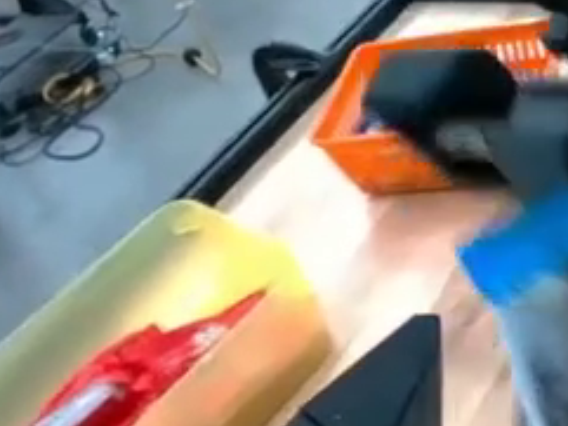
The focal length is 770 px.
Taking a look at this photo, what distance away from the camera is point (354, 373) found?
0.086 metres

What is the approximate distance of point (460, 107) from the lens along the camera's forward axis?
0.700 feet

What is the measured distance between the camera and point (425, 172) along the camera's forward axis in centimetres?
47.2

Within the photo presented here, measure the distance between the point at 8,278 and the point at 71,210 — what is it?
0.278 meters

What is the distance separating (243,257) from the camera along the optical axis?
45.3cm

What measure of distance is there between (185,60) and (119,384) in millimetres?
2736

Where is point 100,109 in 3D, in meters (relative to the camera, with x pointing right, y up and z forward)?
(-0.645, 0.379, 3.013)

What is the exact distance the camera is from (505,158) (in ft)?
0.617

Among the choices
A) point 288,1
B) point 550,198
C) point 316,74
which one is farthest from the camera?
point 288,1

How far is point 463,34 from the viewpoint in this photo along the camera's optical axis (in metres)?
0.508

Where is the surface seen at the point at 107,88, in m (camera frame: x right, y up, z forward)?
(-0.647, 0.477, 3.138)

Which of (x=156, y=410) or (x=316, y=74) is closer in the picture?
(x=156, y=410)

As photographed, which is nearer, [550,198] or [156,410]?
[550,198]

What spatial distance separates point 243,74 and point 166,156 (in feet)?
1.458

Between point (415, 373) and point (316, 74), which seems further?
point (316, 74)

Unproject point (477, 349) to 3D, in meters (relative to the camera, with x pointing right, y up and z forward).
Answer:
(0.099, -0.070, 0.381)

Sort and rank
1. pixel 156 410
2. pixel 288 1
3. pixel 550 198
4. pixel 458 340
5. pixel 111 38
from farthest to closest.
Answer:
pixel 111 38
pixel 288 1
pixel 458 340
pixel 156 410
pixel 550 198

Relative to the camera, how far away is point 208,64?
294.5 cm

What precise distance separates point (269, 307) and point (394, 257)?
108mm

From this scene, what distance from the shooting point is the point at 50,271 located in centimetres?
231.3

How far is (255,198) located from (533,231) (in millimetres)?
404

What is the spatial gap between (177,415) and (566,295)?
239 mm

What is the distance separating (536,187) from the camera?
0.592 ft
